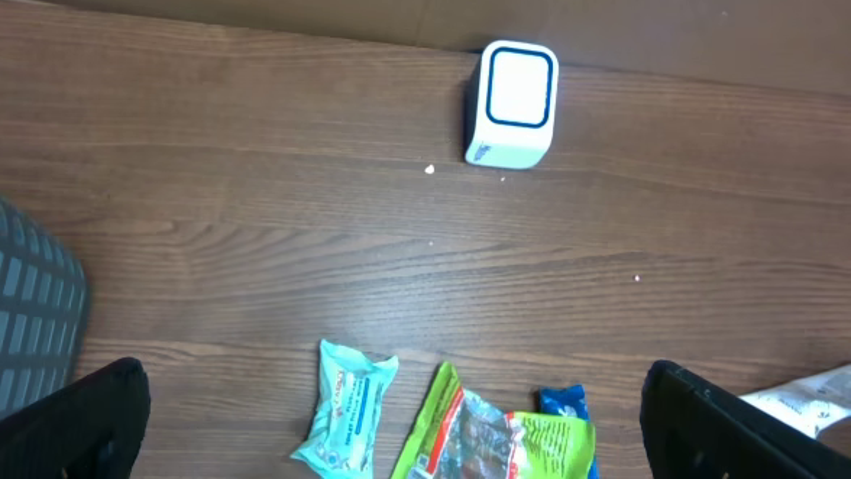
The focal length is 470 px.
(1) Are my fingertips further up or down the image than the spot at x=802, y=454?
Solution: In the image, the fingertips appear further up.
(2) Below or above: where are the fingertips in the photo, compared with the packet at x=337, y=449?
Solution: In the photo, the fingertips are above the packet at x=337, y=449.
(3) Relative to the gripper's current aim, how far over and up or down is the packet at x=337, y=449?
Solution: 4.6 cm to the left and 29.7 cm down should do it.
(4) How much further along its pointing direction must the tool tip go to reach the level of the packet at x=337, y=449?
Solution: 21.5 cm or so.
